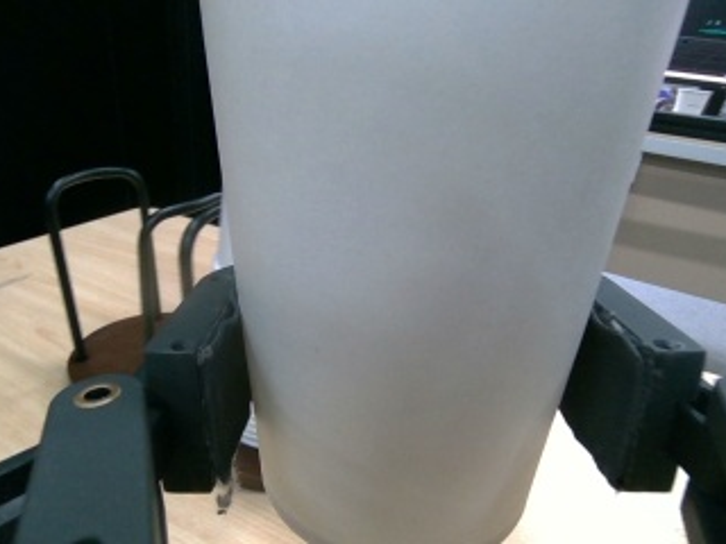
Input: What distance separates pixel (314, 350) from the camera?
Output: 65 mm
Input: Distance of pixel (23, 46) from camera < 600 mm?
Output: No
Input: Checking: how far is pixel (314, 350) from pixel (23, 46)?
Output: 1322 mm
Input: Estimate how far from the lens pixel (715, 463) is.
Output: 63 mm
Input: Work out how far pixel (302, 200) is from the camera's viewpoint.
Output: 56 mm
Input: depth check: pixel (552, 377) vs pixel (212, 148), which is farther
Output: Pixel (212, 148)
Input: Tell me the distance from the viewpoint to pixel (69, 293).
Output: 302 mm
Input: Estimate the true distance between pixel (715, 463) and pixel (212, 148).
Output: 1526 mm
